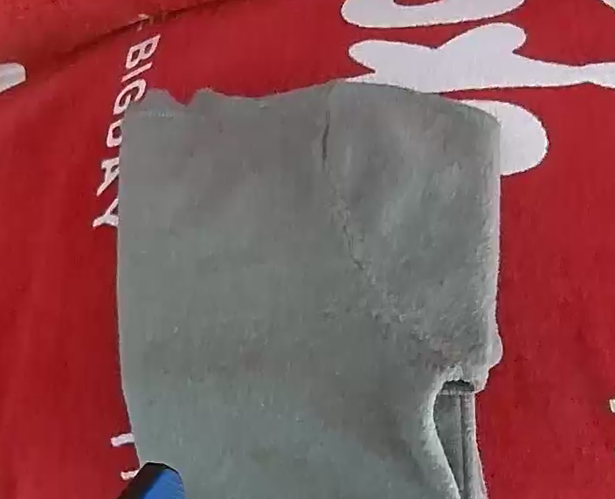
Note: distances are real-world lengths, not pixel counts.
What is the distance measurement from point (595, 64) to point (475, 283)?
200mm

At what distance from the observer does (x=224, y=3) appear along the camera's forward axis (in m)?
0.452

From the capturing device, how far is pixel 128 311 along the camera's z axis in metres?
0.314

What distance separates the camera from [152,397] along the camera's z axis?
0.973 feet

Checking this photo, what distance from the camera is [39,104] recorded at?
49.7 cm

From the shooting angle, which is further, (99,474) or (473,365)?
(99,474)

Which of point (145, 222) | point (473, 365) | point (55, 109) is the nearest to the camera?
point (473, 365)

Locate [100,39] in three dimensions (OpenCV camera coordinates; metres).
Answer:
(-0.217, -0.215, 0.491)

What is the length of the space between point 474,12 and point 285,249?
236 millimetres

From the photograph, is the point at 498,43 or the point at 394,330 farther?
the point at 498,43

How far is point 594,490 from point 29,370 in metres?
0.442

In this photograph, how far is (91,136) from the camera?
0.455m

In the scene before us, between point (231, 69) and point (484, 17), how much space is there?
7.91 inches

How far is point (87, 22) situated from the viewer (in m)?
0.445

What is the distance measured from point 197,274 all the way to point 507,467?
211 mm

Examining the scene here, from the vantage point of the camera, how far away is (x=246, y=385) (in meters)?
0.283

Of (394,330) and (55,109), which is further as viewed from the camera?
(55,109)

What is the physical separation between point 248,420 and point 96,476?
0.592 ft

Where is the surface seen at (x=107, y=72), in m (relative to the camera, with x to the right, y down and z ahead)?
(-0.198, -0.172, 0.476)

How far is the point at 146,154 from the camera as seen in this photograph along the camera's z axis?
0.347 m

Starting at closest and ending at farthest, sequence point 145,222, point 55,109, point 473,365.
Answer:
point 473,365 < point 145,222 < point 55,109

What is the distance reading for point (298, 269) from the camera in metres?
0.293

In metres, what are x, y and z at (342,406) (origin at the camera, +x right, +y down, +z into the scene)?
(0.017, 0.080, 0.265)
